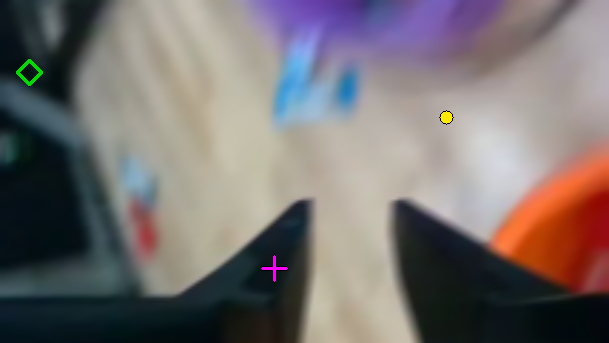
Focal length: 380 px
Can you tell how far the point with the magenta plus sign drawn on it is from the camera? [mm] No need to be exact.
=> 67 mm
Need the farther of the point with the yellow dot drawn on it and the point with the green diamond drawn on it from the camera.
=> the point with the green diamond drawn on it
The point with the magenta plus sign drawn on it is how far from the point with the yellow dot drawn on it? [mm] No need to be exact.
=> 266 mm
